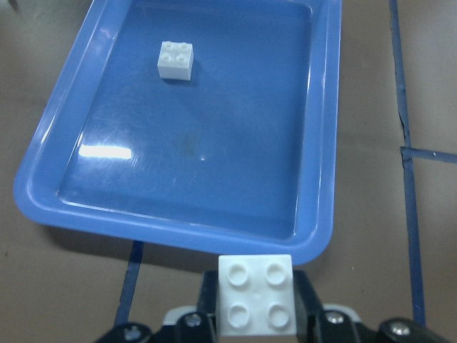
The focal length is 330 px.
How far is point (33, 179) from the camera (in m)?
0.28
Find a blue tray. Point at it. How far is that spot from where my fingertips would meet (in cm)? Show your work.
Where the fingertips would meet: at (254, 291), depth ≈ 16.0 cm
Blue tray: at (216, 162), depth ≈ 31.8 cm
Forward = object depth − fingertip depth = 31.8 − 16.0 = 15.8 cm
Right of the fingertips ≈ -2.5 cm
Down from the fingertips ≈ -6.6 cm
Distance = √(forward² + right² + down²) = √(15.8² + (-2.5)² + (-6.6)²) = 17.3 cm
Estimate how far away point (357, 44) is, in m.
0.38
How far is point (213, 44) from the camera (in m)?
0.38
